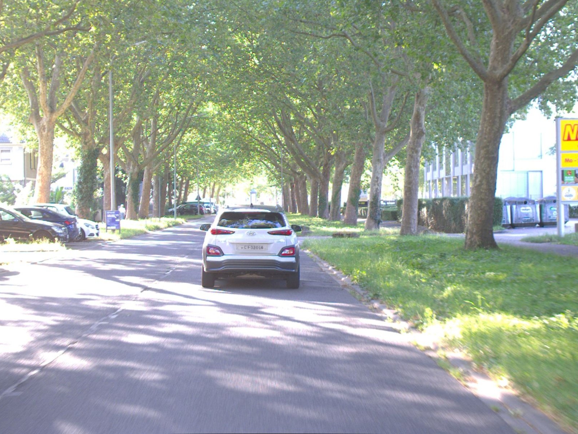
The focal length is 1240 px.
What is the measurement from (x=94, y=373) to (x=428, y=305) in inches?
277

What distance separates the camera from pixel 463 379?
10987 mm

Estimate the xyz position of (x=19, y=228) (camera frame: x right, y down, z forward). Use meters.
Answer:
(-9.22, 0.39, 42.22)

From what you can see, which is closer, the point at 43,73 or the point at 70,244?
the point at 70,244

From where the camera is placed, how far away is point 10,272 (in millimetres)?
27623

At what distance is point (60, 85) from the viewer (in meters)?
57.0

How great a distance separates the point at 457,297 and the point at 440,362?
261 inches

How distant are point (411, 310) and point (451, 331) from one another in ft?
8.79

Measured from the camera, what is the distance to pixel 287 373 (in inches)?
446

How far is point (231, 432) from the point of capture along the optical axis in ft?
27.4

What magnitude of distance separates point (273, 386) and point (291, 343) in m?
3.30

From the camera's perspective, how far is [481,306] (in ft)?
55.2

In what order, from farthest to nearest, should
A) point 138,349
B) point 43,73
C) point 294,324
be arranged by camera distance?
1. point 43,73
2. point 294,324
3. point 138,349

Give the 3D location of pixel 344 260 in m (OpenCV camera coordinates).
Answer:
(1.43, 1.13, 31.95)

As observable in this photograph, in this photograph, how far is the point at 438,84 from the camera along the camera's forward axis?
161 feet

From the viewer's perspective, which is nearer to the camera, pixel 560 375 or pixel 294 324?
pixel 560 375

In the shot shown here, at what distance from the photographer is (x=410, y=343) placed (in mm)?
13947

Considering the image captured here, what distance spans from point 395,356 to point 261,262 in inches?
367

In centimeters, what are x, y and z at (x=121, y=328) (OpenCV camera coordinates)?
(-207, 137, 1534)

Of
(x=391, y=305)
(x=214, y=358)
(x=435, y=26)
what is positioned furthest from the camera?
(x=435, y=26)

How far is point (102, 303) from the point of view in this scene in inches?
764

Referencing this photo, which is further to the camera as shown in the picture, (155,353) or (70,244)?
(70,244)

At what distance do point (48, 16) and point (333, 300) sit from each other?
26549mm
